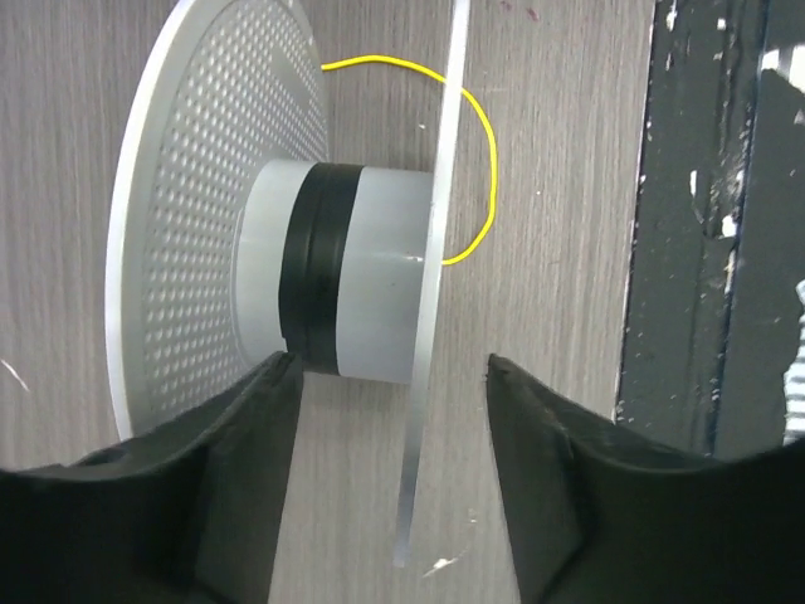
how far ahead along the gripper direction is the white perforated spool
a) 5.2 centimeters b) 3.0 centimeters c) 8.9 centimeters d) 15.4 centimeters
a) 5.2 centimeters
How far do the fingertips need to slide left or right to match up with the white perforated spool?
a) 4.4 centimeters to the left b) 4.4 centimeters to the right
a) 4.4 centimeters to the left
